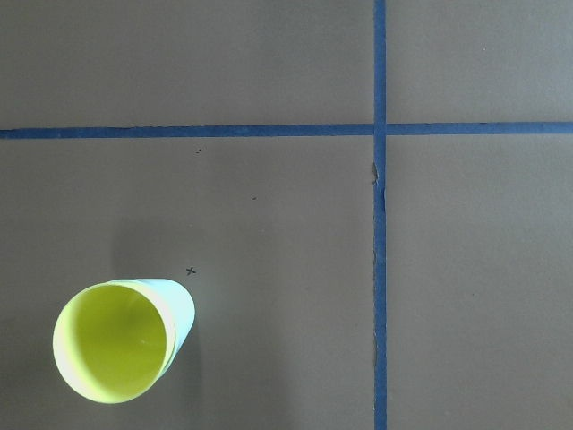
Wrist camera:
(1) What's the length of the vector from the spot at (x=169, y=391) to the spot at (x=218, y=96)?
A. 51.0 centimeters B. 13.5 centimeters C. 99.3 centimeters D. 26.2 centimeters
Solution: D
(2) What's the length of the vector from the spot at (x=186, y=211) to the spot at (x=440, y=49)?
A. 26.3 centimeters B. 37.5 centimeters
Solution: A
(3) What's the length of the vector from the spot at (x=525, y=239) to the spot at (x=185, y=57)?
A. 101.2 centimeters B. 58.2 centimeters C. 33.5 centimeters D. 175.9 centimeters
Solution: C
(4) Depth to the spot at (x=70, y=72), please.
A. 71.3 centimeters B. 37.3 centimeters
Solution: B
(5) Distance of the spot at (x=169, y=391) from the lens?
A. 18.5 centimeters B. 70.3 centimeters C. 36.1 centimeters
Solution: C
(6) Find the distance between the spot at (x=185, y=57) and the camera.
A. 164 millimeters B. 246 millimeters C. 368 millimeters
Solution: C
